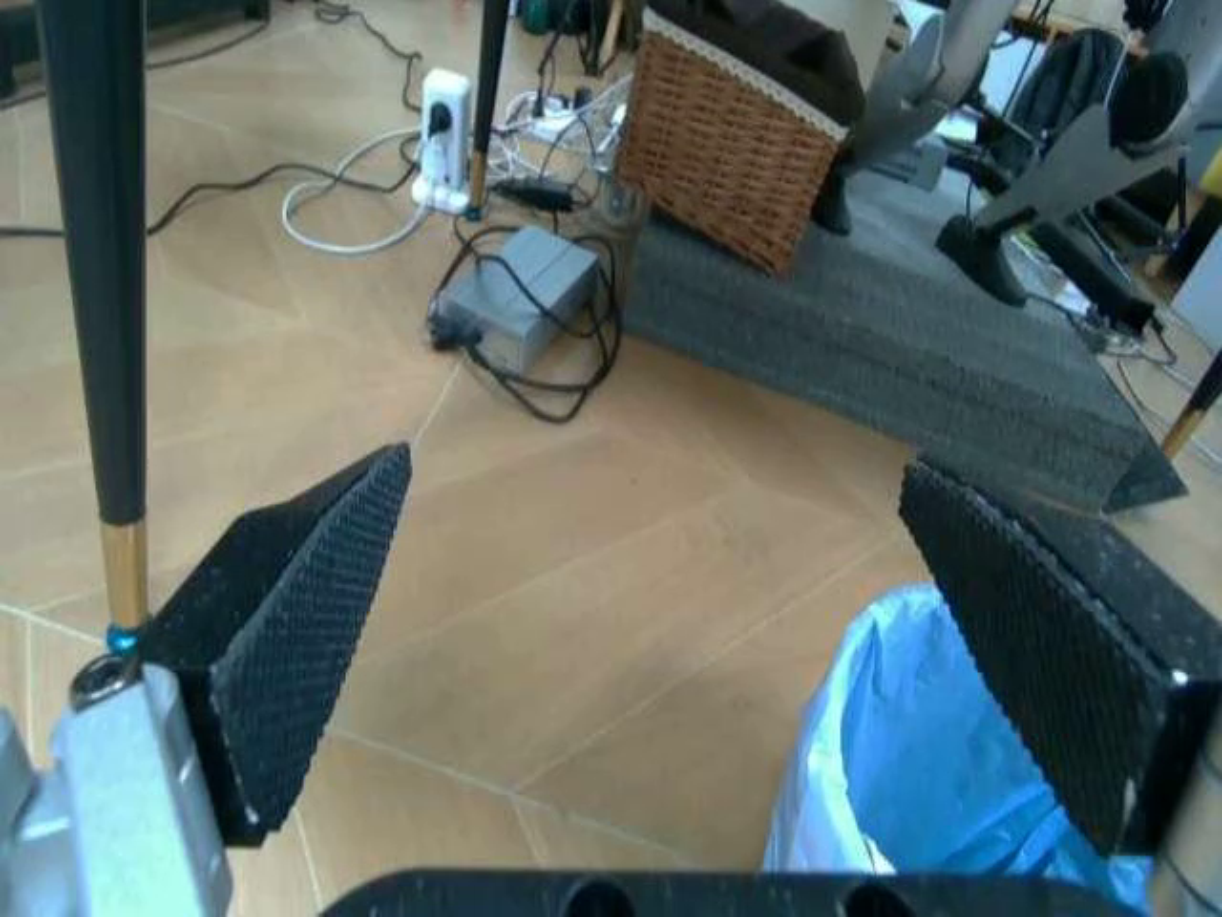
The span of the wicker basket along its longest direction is 0.269 meters.
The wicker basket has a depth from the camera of 0.842 meters.
